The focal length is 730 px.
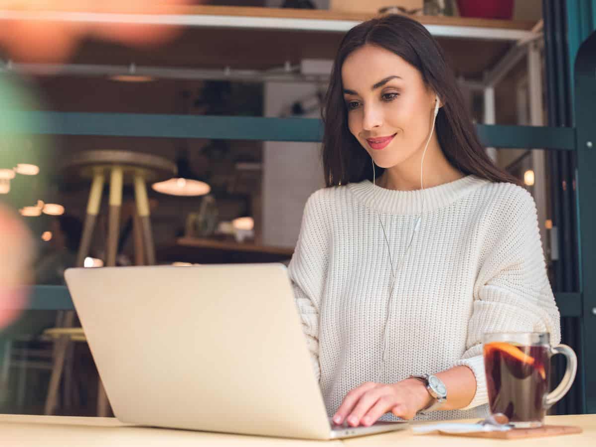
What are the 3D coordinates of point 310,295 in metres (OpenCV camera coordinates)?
(0.03, 0.15, 1.54)

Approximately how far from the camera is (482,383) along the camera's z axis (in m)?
1.15

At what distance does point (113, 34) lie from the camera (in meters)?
2.59

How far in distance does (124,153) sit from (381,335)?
5.02 feet

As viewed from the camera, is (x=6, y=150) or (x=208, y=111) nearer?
(x=6, y=150)

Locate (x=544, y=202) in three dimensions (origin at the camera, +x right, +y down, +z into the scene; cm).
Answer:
(80, -7, 237)

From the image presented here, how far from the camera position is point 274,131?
69.2 inches

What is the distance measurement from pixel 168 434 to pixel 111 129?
1.06 m

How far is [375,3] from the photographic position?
264 cm

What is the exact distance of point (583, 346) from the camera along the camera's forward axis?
164 centimetres

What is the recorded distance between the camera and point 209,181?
8.05 m

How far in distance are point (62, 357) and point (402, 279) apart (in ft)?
6.90

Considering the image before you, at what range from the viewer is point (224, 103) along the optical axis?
18.9ft

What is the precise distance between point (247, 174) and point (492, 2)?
14.8ft

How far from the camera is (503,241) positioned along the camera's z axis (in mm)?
1360

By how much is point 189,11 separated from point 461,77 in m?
1.33

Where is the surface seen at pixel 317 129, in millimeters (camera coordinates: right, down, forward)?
(48, -227, 1781)

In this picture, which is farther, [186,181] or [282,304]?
[186,181]

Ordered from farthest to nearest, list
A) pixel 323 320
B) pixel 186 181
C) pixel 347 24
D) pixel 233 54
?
pixel 186 181 > pixel 233 54 > pixel 347 24 > pixel 323 320

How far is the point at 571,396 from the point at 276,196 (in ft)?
10.1

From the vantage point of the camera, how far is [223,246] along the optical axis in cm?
365

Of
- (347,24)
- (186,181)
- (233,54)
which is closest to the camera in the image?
(347,24)

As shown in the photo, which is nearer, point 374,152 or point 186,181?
point 374,152
